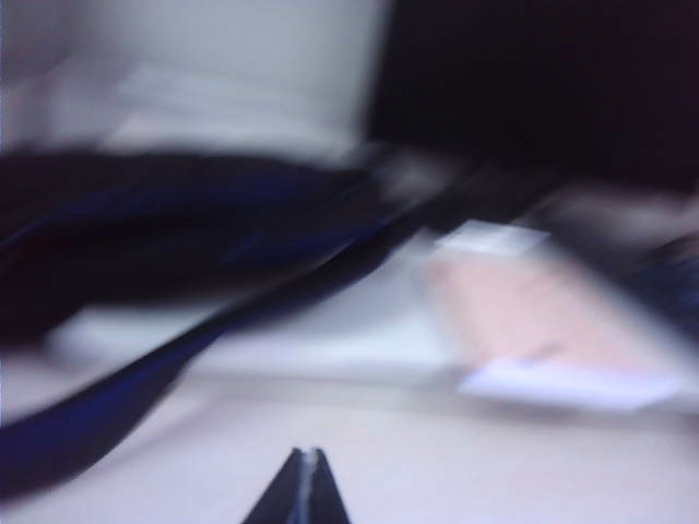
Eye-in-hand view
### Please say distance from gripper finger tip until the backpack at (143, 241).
About 29.0 cm.

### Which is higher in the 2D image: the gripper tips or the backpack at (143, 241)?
The backpack at (143, 241).

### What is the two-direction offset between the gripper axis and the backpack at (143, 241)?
14.2 cm to the left, then 7.4 cm down.

